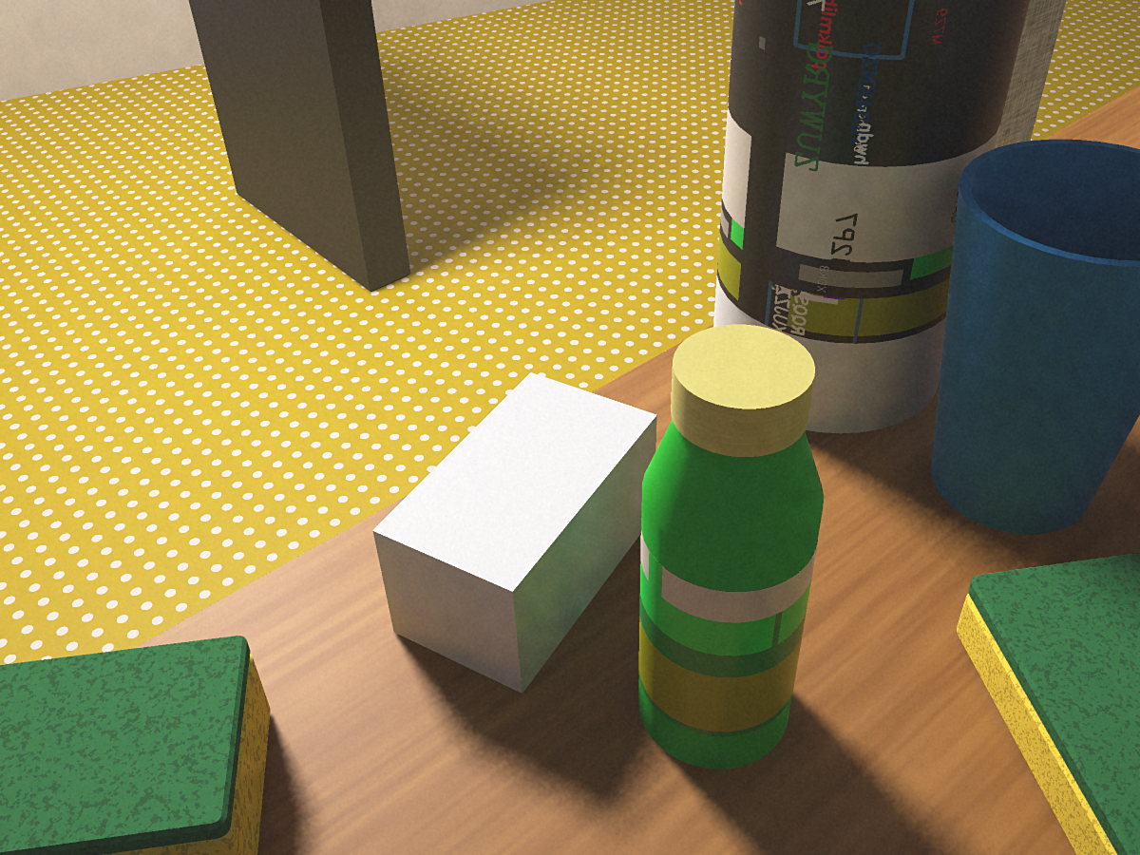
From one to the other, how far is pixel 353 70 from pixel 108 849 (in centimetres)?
137.7

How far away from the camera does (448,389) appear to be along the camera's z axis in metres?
1.49

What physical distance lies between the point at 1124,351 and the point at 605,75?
7.038 feet

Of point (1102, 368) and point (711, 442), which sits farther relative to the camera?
point (1102, 368)

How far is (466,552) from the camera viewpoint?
0.969 ft

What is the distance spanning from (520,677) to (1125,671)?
160 mm

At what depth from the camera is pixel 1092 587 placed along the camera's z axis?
0.30 meters

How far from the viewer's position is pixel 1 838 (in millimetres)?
246

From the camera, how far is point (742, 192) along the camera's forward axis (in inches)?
14.26

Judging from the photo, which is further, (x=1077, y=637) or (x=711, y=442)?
(x=1077, y=637)

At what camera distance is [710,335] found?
240 mm

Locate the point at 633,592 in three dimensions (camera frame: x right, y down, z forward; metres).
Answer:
(0.020, 0.051, 0.340)

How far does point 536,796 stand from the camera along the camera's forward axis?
0.29 m

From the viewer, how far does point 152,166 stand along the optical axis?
2046mm

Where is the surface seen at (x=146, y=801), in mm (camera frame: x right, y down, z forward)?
(-98, 87, 252)

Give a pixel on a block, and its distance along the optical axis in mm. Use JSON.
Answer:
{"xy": [517, 528], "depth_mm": 302}

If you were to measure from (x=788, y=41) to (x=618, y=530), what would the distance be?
0.15m
